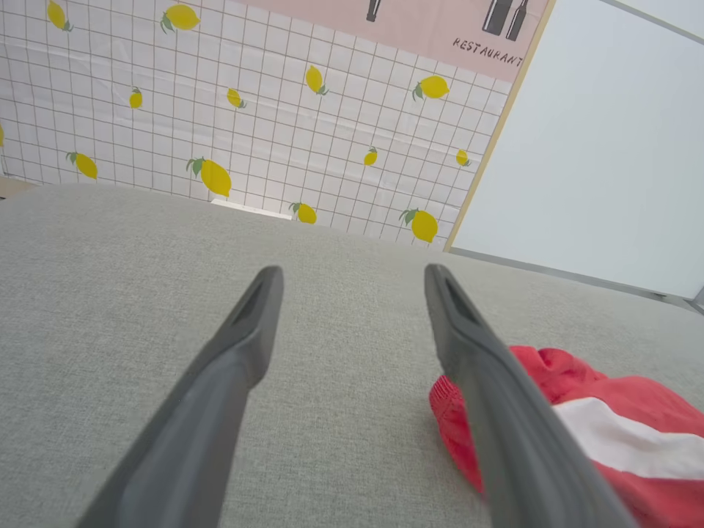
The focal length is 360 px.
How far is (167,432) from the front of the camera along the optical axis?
0.193 ft

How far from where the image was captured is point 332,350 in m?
0.279

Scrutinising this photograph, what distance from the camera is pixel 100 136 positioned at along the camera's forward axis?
853 millimetres

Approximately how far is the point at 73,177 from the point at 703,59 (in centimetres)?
174.4

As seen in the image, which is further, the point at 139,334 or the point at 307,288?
the point at 307,288

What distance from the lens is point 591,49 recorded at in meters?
0.914

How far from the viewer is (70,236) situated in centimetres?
32.5

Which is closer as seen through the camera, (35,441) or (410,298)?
(35,441)

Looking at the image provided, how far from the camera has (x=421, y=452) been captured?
23.1 centimetres

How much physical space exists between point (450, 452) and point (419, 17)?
0.852 metres

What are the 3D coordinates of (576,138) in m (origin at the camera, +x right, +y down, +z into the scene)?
(0.655, -0.366, 1.037)

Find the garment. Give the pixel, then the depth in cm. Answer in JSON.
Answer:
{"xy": [611, 399], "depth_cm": 23.8}

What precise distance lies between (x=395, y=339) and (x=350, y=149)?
2.265 feet

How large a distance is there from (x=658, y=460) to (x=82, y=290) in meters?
0.404

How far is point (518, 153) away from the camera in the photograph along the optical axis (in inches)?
41.29

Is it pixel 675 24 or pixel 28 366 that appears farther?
pixel 675 24

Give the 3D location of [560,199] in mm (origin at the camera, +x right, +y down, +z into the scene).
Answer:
(658, -207, 1136)

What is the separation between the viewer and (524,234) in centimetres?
119.7
